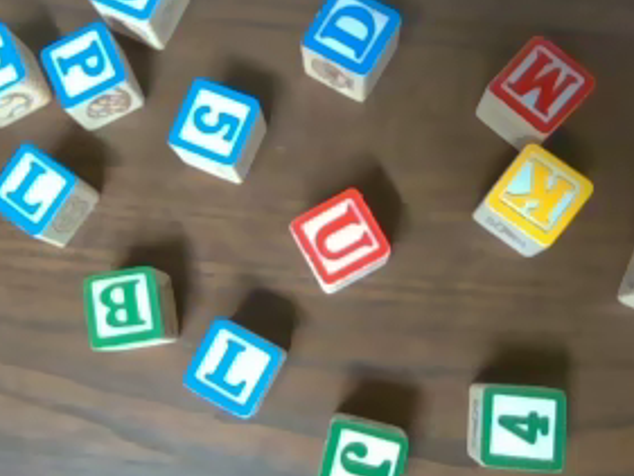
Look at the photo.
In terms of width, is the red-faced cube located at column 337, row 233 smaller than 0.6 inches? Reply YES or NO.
NO
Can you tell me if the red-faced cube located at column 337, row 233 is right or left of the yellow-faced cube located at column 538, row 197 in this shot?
Left
